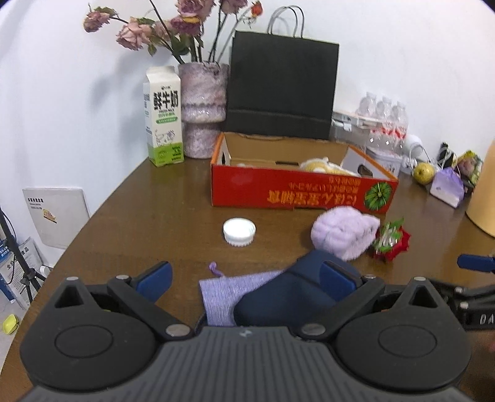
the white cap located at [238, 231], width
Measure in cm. 4.1 cm
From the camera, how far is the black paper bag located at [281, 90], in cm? 48.1 cm
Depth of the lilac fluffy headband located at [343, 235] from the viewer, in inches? 9.6 in
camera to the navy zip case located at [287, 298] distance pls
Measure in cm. 16.8 cm
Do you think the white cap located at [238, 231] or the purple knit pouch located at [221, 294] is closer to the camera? The purple knit pouch
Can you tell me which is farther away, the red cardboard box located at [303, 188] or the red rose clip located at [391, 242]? The red cardboard box
